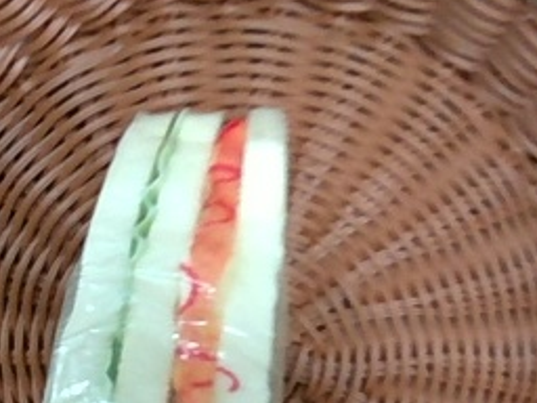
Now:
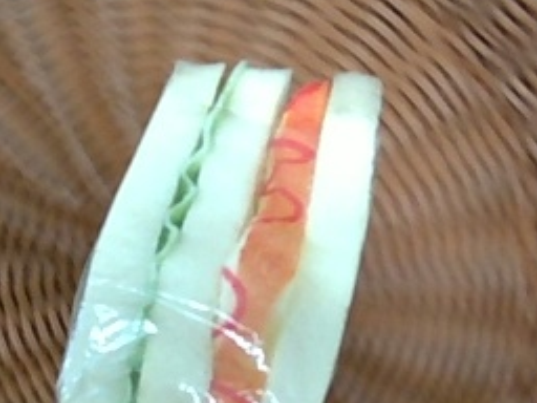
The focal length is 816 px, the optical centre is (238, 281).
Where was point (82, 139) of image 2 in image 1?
hidden
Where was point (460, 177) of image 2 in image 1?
[501, 261]
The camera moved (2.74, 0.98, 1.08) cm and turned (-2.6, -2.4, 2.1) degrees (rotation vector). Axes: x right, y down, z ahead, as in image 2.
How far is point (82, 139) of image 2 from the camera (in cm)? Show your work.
Same point in image 1: hidden, so can't triangulate
Estimated depth ≈ 25.0 cm
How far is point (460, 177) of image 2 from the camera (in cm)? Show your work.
Same point in image 1: (501, 261)
Lens distortion: small
Without the rotation = (501, 261) rotated by (2.6, 2.4, -2.1) degrees = (538, 213)
Disparity in x = 538 - 460 = 78 px
Pixels from centre = 538 - 238 = 300 px
Depth = (focal length * move right - pixels from centre * move ahead) / disparity = (816 * 2.74 - 300 * 1.08) / 78 = (2235.84 - 324) / 78 = 1911.84 / 78 = 24.5 cm
